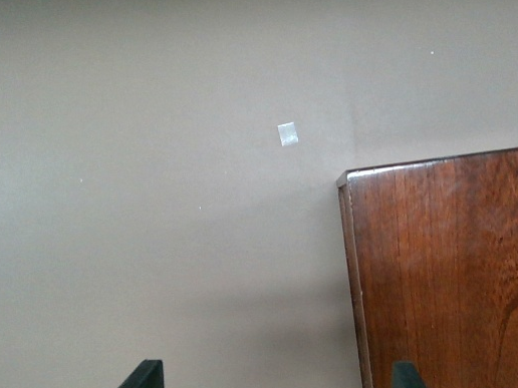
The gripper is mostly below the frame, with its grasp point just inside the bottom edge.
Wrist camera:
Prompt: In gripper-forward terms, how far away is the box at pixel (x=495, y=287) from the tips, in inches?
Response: Around 7.4 inches forward.

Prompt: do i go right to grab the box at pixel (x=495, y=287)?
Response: Yes

